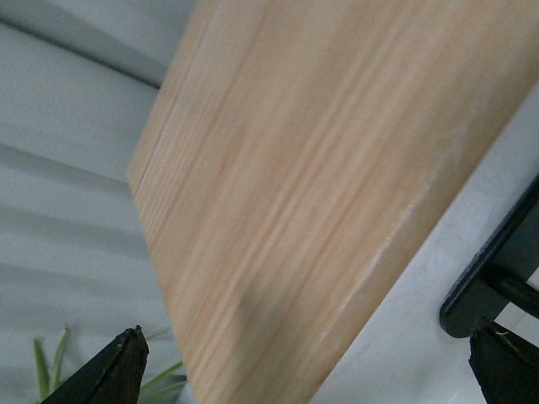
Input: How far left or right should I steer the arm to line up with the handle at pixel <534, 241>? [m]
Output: Just about 0.074 metres to the right.
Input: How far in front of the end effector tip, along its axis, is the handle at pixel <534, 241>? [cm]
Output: Roughly 2.6 centimetres.
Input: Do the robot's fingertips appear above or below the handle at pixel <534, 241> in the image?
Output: In the image, the robot's fingertips are below the handle at pixel <534, 241>.
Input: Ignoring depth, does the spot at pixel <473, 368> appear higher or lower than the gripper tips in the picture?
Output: In the picture, the spot at pixel <473, 368> appears lower than the gripper tips.
